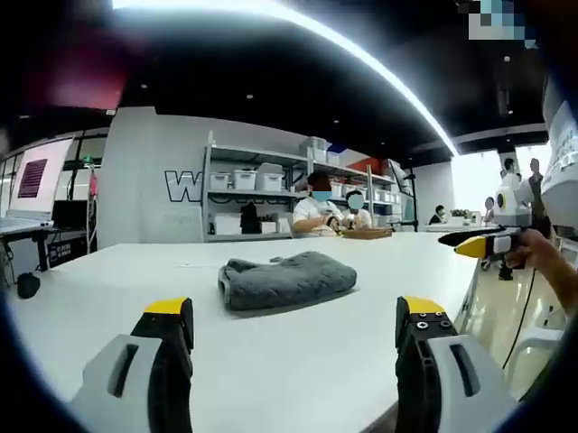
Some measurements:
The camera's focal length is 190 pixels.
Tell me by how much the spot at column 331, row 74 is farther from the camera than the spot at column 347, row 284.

Depth difference is 1.76 meters.

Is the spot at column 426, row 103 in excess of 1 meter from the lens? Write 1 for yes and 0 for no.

1

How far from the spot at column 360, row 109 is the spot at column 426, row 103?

Estimated: 1.36 meters.

